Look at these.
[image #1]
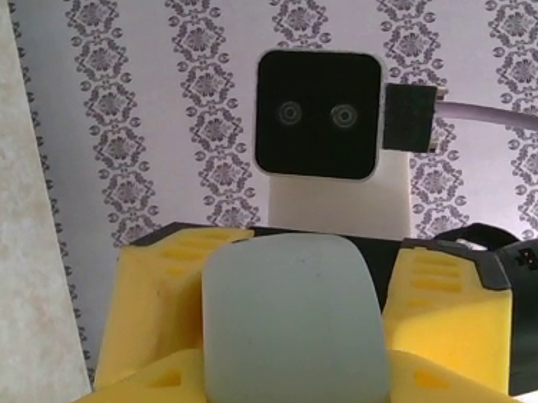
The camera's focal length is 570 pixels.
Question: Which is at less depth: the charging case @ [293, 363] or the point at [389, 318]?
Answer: the charging case @ [293, 363]

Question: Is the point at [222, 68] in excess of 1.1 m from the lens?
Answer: no

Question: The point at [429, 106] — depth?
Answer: 0.180 m

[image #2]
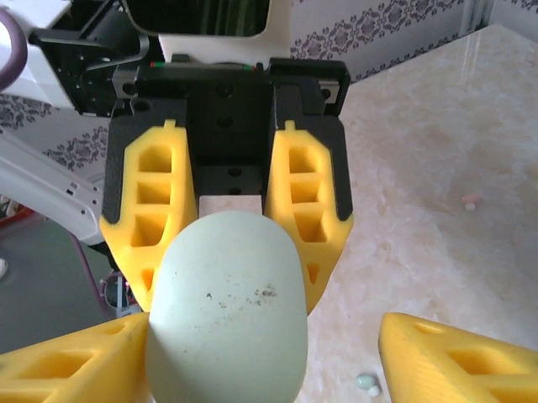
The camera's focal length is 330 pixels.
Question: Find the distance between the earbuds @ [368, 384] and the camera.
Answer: 0.368 m

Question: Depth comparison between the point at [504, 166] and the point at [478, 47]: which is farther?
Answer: the point at [478, 47]

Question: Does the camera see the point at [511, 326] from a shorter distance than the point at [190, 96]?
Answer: no

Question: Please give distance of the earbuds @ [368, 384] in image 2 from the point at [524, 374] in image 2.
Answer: 0.357 m

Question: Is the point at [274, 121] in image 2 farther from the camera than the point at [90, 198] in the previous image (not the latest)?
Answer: no

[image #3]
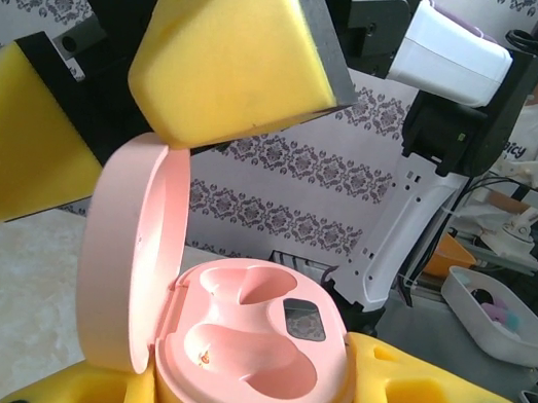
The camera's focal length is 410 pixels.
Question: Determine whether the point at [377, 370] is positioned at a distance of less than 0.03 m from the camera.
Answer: no

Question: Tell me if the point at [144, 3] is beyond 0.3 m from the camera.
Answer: no

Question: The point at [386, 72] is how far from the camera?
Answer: 0.284 m

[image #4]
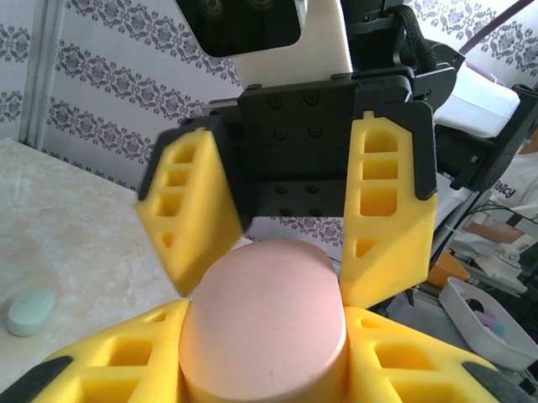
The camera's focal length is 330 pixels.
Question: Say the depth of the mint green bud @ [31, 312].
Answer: 0.380 m

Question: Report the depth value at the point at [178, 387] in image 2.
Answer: 0.073 m

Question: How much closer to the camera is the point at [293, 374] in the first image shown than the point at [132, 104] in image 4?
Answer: 0.689 m

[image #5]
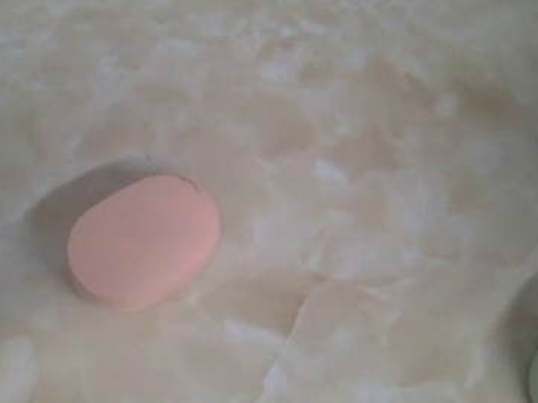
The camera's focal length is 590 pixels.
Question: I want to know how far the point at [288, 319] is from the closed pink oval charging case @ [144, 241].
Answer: 0.069 m

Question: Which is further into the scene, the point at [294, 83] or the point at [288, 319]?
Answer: the point at [294, 83]

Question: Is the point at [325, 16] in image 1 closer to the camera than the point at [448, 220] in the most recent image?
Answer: no

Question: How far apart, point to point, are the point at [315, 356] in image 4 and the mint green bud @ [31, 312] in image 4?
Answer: 0.430 m

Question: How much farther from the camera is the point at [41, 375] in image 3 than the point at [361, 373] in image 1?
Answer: 0.350 m

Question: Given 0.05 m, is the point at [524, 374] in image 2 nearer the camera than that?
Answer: no

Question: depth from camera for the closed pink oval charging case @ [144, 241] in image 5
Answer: 0.208 m

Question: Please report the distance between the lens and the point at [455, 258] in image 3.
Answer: 1.014 m

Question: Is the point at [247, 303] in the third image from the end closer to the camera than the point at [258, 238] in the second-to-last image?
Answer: yes

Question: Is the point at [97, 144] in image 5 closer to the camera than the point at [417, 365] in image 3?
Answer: no

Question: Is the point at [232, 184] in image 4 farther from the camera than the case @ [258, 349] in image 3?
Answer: yes

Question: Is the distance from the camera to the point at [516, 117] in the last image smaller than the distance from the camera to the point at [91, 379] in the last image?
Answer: no

